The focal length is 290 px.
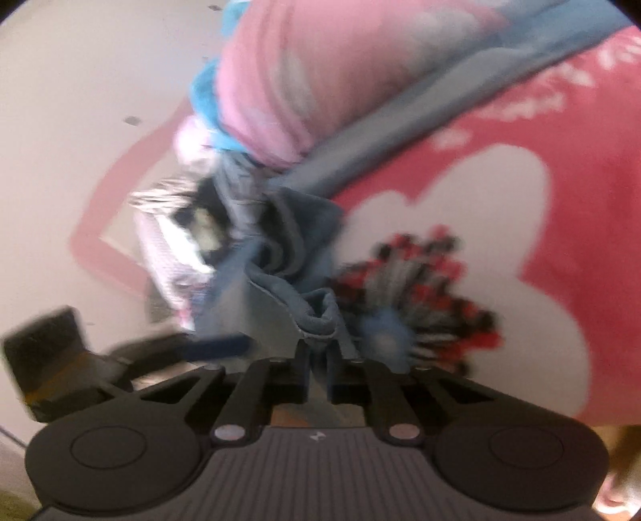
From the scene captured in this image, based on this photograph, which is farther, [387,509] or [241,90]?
[241,90]

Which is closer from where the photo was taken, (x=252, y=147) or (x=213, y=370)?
(x=213, y=370)

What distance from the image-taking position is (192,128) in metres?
0.780

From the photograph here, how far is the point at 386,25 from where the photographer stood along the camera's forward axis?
0.232m

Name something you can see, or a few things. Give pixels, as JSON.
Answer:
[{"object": "jeans", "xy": [316, 317]}]

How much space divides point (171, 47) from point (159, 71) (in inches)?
9.98

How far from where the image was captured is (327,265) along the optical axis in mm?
220

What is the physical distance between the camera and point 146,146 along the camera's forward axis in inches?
42.09

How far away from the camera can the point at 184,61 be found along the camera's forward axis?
48.73 inches

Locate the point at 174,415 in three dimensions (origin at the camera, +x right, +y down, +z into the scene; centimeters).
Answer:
(-3.4, 3.3, 5.8)

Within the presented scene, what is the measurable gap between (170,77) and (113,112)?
0.376m

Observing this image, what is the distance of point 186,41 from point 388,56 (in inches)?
69.43

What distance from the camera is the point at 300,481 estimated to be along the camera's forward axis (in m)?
0.042

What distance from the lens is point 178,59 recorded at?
1219 millimetres

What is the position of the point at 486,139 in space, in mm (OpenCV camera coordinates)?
(102, -82, 148)

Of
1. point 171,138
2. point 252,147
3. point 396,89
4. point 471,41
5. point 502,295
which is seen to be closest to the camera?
point 502,295

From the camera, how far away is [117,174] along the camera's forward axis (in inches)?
38.81

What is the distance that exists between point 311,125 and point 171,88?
4.217 ft
